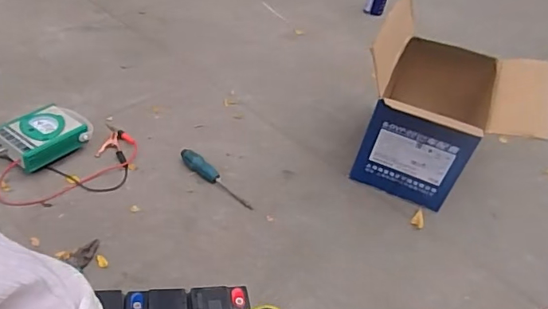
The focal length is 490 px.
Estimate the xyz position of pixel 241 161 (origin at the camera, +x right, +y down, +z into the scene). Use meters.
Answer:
(-0.072, 0.017, 1.048)

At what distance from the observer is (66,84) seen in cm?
116.9

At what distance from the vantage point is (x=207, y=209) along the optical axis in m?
0.924

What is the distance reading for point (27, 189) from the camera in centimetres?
89.4

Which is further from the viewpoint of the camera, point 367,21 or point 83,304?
point 367,21

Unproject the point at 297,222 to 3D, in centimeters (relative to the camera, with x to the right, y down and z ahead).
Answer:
(4.3, 13.4, 94.5)

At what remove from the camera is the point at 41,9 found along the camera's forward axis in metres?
1.413

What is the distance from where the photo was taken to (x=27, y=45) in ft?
4.170

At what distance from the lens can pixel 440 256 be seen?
3.099 ft

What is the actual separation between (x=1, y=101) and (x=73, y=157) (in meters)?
0.257

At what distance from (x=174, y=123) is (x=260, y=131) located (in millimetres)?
199

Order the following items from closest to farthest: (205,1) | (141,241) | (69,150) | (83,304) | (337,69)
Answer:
1. (83,304)
2. (141,241)
3. (69,150)
4. (337,69)
5. (205,1)

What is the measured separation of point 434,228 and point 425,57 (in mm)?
364

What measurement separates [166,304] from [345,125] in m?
0.751

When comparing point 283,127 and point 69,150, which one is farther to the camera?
point 283,127

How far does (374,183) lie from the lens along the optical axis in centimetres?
103.9

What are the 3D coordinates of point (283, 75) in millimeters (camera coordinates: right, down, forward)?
(19, -209, 1342)

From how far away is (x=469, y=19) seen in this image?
5.773 feet

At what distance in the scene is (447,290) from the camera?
88.0cm

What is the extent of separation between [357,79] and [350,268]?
2.135ft

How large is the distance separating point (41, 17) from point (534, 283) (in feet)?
4.558

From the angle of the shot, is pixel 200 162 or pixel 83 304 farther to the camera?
pixel 200 162

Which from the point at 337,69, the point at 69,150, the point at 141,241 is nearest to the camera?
the point at 141,241
